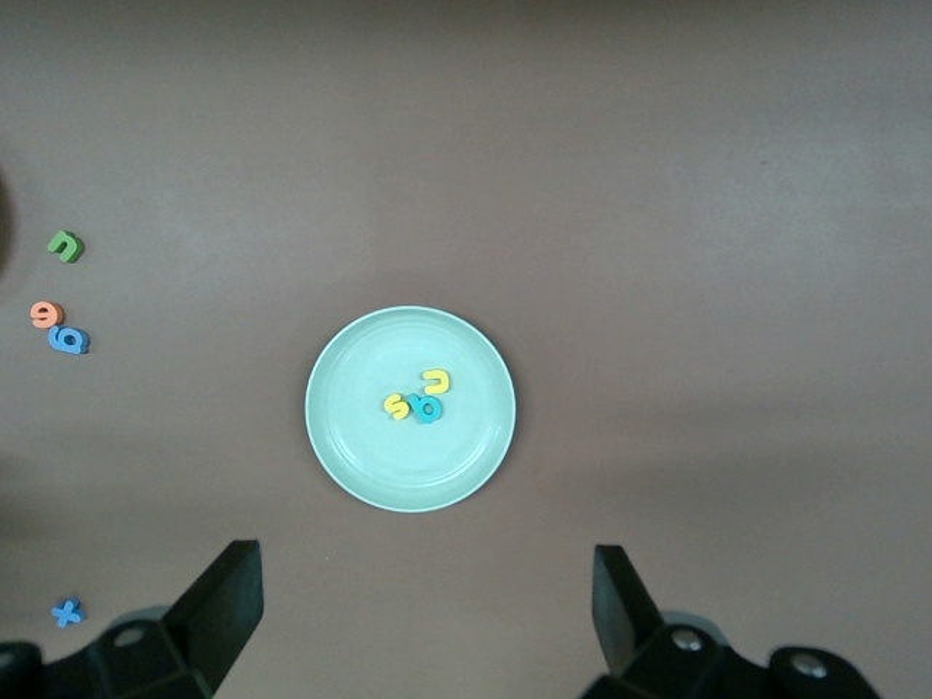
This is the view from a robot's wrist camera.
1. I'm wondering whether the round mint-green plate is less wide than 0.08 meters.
No
